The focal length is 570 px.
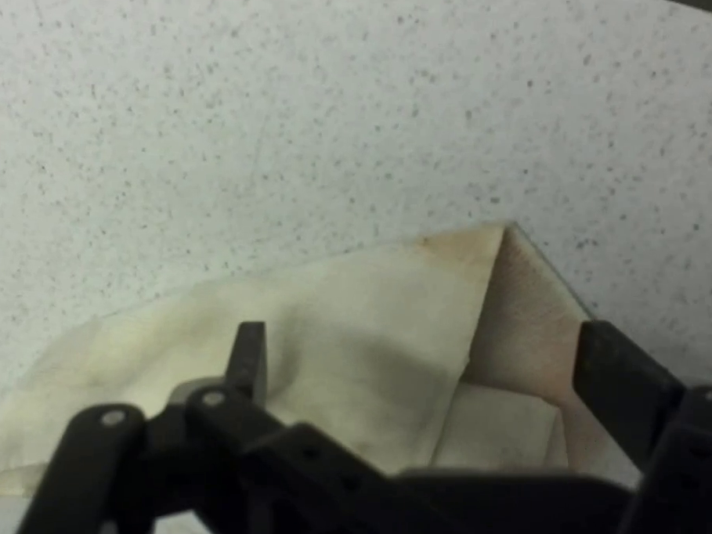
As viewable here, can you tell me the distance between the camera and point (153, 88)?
207 millimetres

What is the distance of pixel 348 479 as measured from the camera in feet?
0.283

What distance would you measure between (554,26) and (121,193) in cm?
16.7

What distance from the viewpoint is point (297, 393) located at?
0.206 m

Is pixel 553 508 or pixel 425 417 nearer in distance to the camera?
pixel 553 508

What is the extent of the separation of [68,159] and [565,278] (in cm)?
19.5

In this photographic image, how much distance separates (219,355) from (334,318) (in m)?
0.047

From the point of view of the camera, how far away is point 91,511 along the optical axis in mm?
82

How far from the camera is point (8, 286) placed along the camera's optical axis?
0.841ft

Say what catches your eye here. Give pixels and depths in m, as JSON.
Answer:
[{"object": "folded cloth", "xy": [351, 312], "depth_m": 0.210}]

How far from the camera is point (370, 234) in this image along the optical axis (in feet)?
0.692

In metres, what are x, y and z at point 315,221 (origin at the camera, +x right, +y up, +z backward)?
(-0.015, 0.017, -0.213)

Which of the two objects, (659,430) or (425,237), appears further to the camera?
(425,237)

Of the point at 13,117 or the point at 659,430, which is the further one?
the point at 13,117

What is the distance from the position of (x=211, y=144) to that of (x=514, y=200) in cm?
10.9

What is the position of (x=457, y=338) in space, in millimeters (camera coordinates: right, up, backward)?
(35, -25, -205)

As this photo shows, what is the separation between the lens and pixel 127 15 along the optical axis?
200 millimetres

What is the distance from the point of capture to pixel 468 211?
0.200 m
